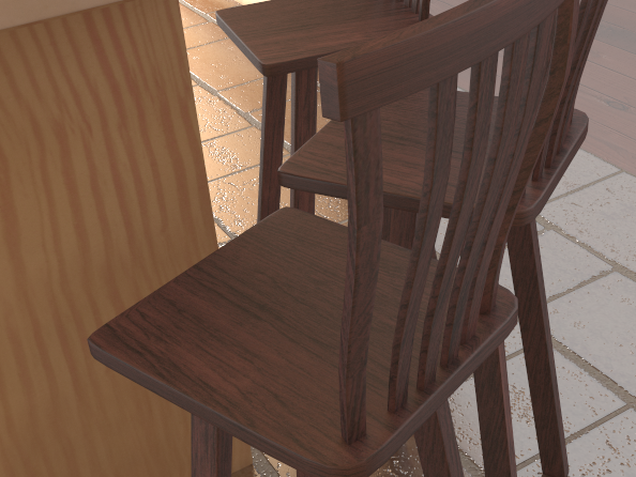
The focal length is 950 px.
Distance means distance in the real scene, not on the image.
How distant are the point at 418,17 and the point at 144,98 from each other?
739 millimetres

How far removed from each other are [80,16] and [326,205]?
1.67m

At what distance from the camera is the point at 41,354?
1757mm

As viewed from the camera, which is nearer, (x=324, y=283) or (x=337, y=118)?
(x=337, y=118)

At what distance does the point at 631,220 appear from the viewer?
290cm

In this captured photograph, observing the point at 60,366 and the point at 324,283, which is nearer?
the point at 324,283

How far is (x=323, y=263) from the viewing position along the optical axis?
1.31 metres

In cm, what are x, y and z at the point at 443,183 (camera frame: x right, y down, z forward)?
(11, -5, 85)

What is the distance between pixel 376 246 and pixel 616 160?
8.56ft

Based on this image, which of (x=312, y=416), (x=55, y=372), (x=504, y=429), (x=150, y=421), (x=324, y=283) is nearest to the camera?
(x=312, y=416)

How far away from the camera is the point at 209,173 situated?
11.1 ft

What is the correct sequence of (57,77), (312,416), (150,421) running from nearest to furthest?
(312,416), (57,77), (150,421)

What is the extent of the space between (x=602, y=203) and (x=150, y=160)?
1771 millimetres

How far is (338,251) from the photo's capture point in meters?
1.33

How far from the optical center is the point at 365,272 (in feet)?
2.72

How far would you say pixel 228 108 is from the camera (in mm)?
3836

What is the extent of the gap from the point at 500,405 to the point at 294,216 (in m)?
0.53

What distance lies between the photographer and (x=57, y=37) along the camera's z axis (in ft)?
4.97

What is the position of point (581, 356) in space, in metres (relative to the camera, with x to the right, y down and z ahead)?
(0.67, 0.30, 2.39)

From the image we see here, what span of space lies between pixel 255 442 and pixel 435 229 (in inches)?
13.1

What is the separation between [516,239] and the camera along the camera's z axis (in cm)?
173

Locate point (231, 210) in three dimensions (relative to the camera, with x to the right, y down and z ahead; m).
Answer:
(-0.28, -0.09, 3.15)

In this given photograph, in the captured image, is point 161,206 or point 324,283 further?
point 161,206
